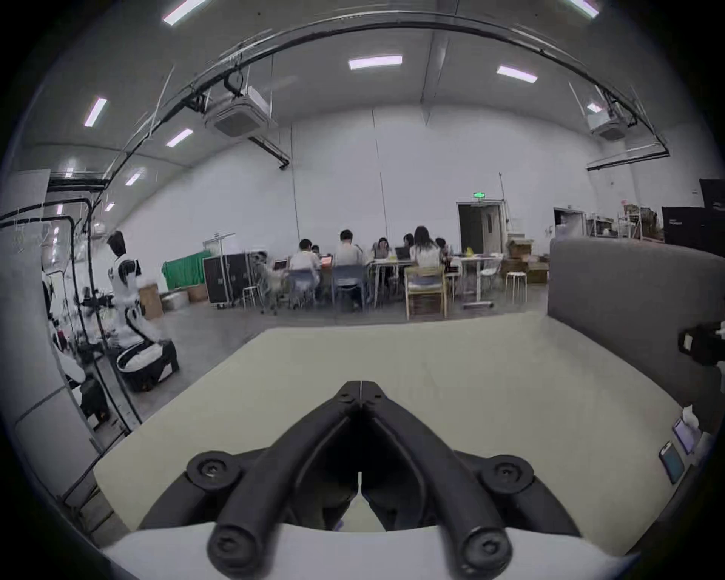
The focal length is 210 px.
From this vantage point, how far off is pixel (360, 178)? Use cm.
564.5 cm
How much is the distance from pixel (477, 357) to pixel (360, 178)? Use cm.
600.6 cm
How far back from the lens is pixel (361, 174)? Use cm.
562.1 cm
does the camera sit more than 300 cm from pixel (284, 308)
Yes
